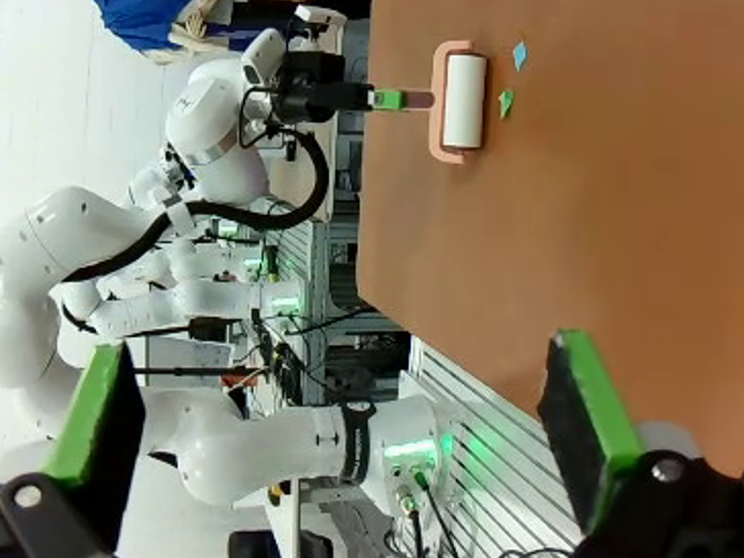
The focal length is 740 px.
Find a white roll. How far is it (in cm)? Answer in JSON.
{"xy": [467, 70], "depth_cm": 83.3}
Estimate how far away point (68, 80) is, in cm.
327.3
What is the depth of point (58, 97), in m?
3.260
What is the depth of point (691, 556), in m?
0.091
